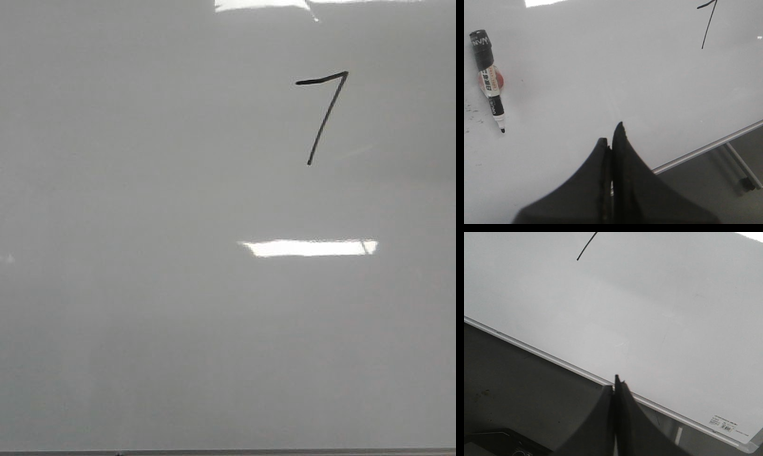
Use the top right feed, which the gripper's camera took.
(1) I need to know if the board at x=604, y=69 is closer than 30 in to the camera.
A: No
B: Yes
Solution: B
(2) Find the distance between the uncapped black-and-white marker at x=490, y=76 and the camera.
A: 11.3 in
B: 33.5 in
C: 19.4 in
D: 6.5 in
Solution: A
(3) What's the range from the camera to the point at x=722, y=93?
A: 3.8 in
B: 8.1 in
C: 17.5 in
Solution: C
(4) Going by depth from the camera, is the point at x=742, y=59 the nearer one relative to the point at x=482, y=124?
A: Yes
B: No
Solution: B
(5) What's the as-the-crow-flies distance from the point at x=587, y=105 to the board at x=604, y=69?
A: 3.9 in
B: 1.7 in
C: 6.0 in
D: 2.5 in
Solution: D
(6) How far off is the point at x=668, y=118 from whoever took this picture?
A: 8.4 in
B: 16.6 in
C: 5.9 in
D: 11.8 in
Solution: B
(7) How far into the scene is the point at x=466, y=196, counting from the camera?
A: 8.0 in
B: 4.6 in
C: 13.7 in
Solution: C
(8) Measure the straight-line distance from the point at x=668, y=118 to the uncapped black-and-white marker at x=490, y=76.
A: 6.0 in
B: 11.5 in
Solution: B
